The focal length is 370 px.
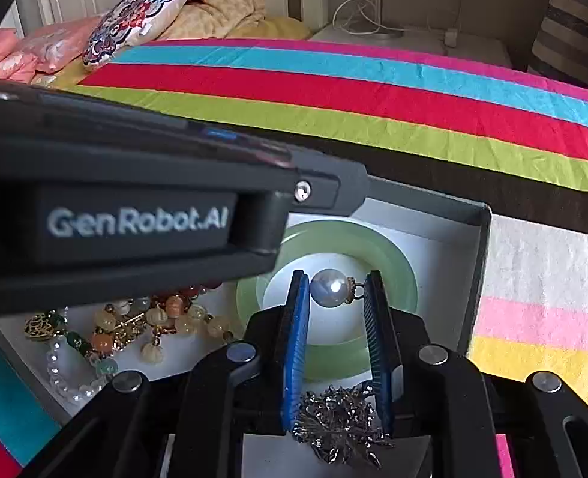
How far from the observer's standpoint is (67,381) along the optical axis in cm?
14.8

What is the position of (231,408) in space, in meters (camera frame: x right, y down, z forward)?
(-0.013, 0.034, 0.069)

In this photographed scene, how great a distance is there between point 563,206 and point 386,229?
12.8 centimetres

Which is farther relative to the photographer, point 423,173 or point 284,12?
point 284,12

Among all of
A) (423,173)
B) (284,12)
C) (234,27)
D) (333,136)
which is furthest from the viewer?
(284,12)

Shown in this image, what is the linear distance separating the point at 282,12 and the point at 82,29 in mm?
793

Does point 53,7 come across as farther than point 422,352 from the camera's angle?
Yes

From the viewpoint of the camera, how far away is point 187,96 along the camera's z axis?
343mm

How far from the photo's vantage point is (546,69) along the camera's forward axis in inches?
22.15

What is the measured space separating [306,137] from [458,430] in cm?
24.1

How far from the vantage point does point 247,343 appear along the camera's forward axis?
87 millimetres

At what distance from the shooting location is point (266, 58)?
1.279 ft

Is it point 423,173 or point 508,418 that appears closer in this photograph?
point 508,418

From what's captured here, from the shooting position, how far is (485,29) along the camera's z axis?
0.813 meters

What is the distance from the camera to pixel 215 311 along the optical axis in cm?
16.9

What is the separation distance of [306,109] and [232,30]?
2.554 ft

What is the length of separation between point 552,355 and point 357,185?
12.5 centimetres

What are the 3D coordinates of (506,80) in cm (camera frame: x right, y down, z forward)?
(22.5, -16.6, 32.3)

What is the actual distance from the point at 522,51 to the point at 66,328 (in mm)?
1148

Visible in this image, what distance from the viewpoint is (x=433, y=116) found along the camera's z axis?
0.280 m

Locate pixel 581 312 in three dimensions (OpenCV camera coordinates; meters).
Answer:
(0.146, 0.044, 0.147)

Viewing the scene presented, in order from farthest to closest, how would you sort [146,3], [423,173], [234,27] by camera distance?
[234,27] → [146,3] → [423,173]

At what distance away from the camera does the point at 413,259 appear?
0.181 meters
